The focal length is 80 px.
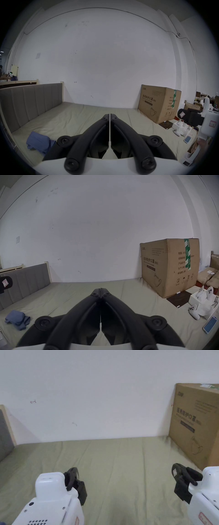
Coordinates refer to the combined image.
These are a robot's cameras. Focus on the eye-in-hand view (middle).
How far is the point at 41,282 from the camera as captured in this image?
0.919m

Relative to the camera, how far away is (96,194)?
0.982 meters

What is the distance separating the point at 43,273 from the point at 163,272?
5.056ft

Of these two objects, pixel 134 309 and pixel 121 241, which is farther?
pixel 121 241

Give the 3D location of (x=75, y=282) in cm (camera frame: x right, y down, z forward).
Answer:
(-50.6, 32.1, 115.1)

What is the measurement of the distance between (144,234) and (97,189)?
1.052 m

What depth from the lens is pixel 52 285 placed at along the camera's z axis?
103.9 cm

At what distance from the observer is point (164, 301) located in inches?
20.99

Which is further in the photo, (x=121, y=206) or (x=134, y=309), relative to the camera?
(x=121, y=206)

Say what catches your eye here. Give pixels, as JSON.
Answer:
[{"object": "open white box", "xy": [203, 304]}, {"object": "phone", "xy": [209, 326]}]

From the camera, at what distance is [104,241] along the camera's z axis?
110.5 cm

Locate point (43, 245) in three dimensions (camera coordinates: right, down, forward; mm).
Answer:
(-1174, -282, 1099)

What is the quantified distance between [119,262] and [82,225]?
77.0 centimetres

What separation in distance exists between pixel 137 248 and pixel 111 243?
0.377 meters

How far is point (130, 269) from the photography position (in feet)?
3.821

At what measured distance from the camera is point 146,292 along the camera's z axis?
29.02 inches

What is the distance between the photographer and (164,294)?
57.7 cm

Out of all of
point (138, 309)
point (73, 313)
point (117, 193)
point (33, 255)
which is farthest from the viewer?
point (33, 255)
